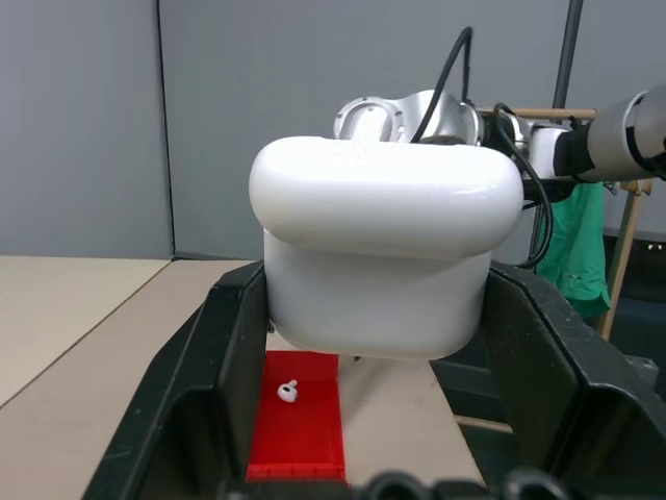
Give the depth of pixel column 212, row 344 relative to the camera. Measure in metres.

0.066 metres

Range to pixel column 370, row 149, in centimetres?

7.7 centimetres

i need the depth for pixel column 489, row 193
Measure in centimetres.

7.2 centimetres

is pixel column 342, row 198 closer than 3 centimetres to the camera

no

